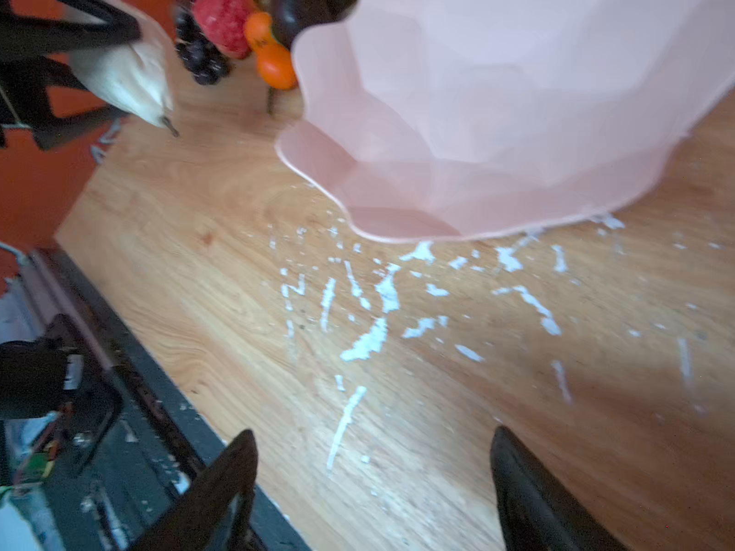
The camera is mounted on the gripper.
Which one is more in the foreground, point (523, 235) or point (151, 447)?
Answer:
point (523, 235)
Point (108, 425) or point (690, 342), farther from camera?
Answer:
point (108, 425)
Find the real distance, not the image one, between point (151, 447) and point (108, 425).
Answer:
about 6.2 cm
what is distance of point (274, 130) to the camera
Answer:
about 32.8 cm
